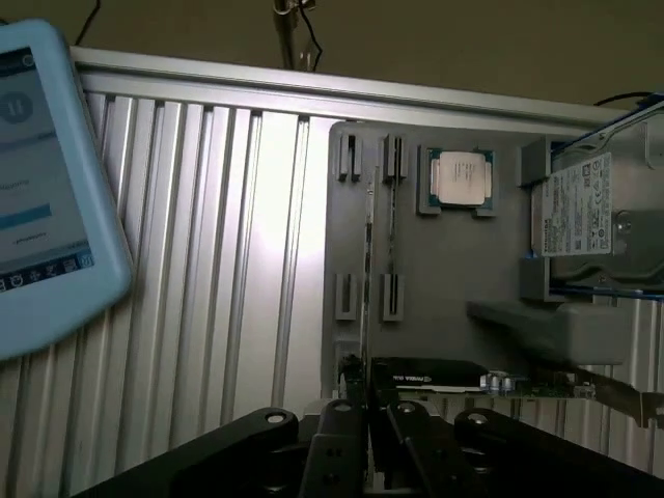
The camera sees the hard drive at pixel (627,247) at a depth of 22.6 cm.
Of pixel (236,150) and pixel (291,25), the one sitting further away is pixel (291,25).
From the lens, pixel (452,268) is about 33.0 cm away.
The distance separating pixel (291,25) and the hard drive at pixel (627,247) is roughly 49.1 cm.
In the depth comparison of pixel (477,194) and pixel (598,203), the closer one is pixel (598,203).
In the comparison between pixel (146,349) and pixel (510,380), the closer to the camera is pixel (510,380).
